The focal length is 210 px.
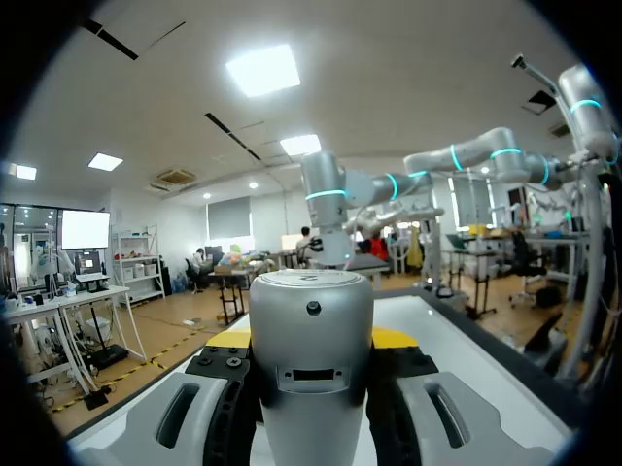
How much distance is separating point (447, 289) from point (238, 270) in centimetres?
230.4

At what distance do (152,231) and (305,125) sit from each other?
13.876 ft

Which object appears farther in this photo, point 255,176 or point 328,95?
point 255,176

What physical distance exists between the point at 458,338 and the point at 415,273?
4.090 metres

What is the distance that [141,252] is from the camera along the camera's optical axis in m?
3.484

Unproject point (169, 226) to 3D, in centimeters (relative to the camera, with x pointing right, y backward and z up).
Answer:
(-373.0, -429.4, 34.4)

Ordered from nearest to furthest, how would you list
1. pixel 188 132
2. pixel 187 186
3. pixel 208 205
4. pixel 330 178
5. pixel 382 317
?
pixel 330 178 < pixel 382 317 < pixel 188 132 < pixel 187 186 < pixel 208 205

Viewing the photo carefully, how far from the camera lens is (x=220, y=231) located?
501.4cm

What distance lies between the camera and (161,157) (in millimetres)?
2512

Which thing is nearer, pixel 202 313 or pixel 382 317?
pixel 382 317

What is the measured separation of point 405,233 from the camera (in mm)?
4492

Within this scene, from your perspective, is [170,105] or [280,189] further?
[280,189]

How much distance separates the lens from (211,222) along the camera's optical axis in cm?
506.4

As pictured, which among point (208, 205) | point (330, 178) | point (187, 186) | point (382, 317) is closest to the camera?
point (330, 178)

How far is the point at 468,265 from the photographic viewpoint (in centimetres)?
300.6

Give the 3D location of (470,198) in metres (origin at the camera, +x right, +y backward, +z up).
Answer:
(3.570, -3.701, 0.961)

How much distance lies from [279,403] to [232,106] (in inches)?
103.54

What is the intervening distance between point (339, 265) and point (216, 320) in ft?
8.851

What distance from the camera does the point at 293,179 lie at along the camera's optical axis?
4.794 metres

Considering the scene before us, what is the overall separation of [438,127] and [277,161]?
10.015 ft

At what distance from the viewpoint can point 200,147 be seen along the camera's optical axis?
2.625 metres

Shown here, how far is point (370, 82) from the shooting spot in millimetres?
1710

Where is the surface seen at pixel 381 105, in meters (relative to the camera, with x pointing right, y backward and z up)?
(0.848, -2.156, 1.748)
